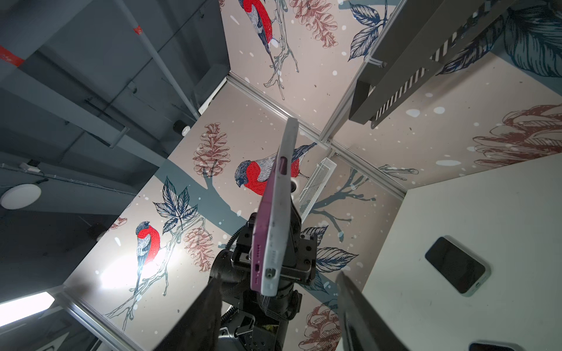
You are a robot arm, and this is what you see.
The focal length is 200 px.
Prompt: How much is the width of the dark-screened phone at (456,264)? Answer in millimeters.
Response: I'd say 71 millimeters.

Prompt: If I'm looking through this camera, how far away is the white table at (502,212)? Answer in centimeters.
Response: Approximately 43.4 centimeters.

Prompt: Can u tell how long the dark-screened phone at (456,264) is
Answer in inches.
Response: Probably 5.4 inches.

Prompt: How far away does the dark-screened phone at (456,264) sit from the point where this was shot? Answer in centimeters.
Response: 45.1 centimeters from the camera.

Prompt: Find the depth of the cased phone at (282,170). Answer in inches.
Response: 5.3 inches or so.

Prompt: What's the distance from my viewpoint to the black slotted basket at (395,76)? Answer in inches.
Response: Looks like 12.5 inches.

